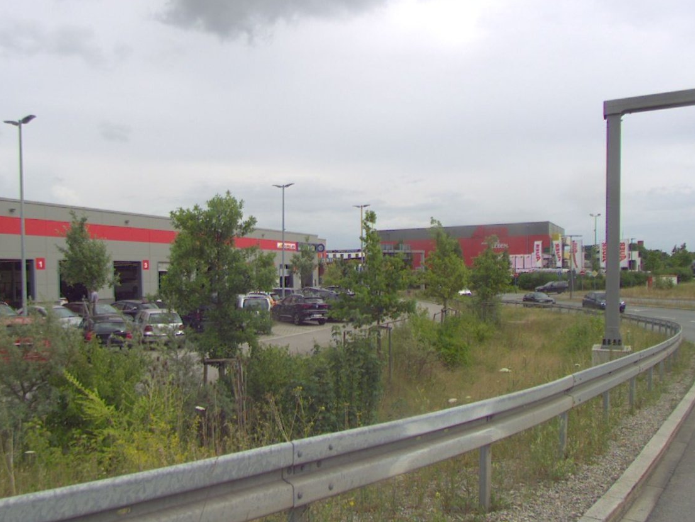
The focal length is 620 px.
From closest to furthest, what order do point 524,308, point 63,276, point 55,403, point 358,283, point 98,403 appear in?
point 98,403
point 55,403
point 358,283
point 63,276
point 524,308

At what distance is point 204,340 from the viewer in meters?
13.1

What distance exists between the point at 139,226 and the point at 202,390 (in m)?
36.7

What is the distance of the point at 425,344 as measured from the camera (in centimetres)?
2451

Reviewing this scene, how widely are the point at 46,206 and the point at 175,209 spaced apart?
2946 cm

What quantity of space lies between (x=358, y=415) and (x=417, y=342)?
691 centimetres

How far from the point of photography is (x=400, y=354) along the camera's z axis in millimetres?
25858

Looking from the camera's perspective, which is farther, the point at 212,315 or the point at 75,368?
the point at 212,315

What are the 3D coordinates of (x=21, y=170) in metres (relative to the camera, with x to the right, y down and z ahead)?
(-11.49, -3.10, 20.97)

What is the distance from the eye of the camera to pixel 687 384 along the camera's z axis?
1169 centimetres

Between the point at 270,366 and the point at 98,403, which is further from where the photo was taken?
the point at 270,366

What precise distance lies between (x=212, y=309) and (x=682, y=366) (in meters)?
10.9

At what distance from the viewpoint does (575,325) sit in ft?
137

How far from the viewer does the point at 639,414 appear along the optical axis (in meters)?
8.46

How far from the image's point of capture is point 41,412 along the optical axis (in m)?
8.79

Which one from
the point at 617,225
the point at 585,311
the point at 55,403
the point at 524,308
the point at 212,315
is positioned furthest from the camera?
the point at 524,308

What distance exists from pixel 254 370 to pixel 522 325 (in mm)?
37173

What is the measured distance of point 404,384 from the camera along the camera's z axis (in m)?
22.2

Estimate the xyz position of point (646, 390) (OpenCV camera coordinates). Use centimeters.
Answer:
(466, 198, 1037)

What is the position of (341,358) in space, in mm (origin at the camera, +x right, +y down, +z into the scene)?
(-121, 1589, 10550)

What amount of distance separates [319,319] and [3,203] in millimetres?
19957

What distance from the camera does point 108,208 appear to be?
142 ft

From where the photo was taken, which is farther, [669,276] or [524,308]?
[669,276]
